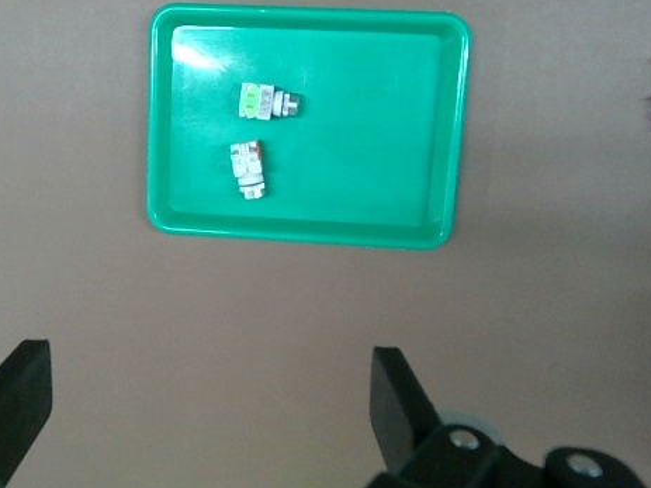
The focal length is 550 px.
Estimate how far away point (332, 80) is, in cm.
60.2
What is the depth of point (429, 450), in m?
0.103
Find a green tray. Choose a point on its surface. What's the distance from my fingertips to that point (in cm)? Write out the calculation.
Where the fingertips would meet: pixel (212, 378), depth ~ 16.4 cm
Green tray: pixel (383, 152), depth ~ 60.9 cm
Ahead = object depth - fingertip depth = 60.9 - 16.4 = 44.5 cm
Right of the fingertips ~ 16.3 cm
Down from the fingertips ~ -8.4 cm
Total distance = sqrt(ahead**2 + right**2 + down**2) = sqrt(44.5**2 + 16.3**2 + (-8.4)**2) = 48.1 cm
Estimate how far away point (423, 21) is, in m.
0.565
